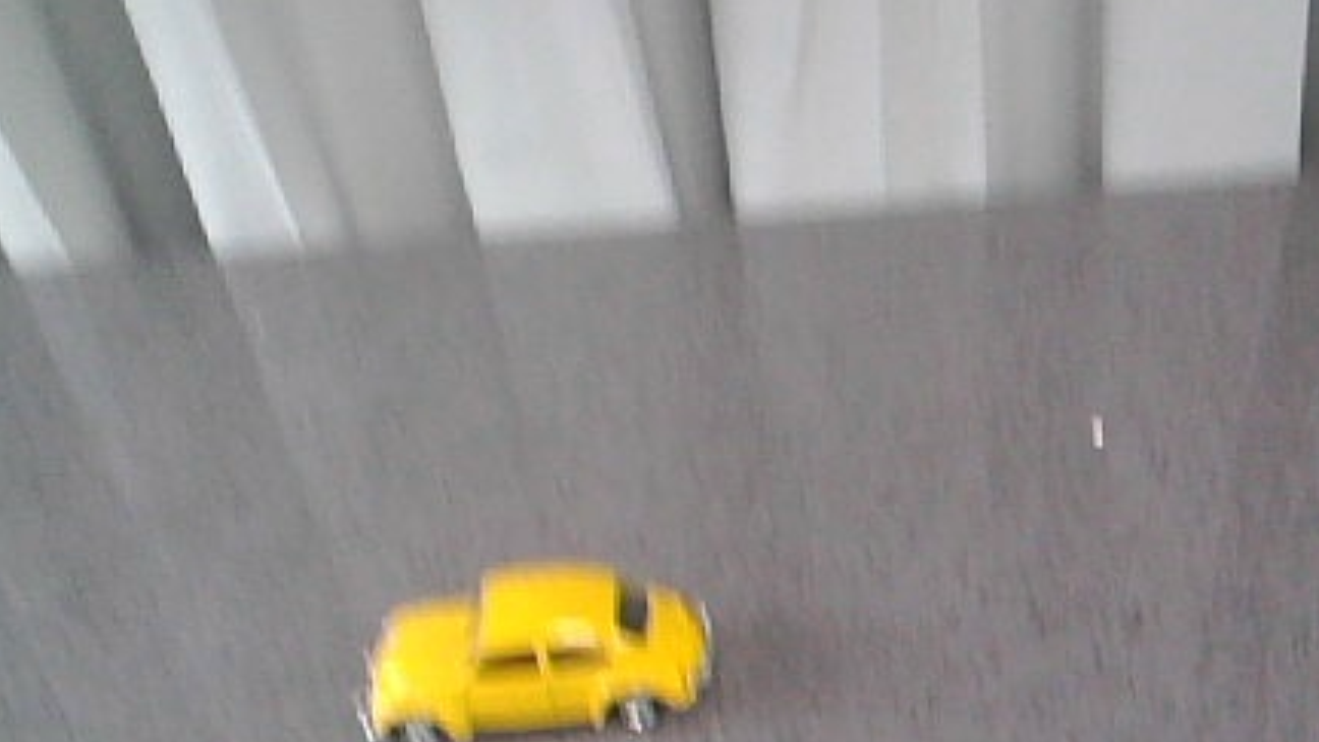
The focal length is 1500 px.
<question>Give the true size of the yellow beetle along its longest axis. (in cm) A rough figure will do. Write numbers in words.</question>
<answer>eleven centimetres</answer>
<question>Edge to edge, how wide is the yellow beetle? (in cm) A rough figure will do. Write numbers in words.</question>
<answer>five centimetres</answer>
